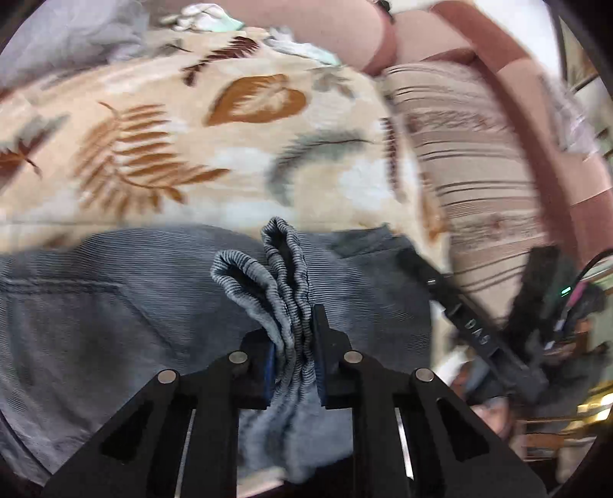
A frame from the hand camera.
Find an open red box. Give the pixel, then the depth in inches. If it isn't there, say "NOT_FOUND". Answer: NOT_FOUND
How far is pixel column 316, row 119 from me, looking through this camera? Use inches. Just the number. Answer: 12.2
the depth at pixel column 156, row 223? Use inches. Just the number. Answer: 6.6
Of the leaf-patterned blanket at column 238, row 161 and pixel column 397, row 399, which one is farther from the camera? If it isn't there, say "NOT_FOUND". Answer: leaf-patterned blanket at column 238, row 161
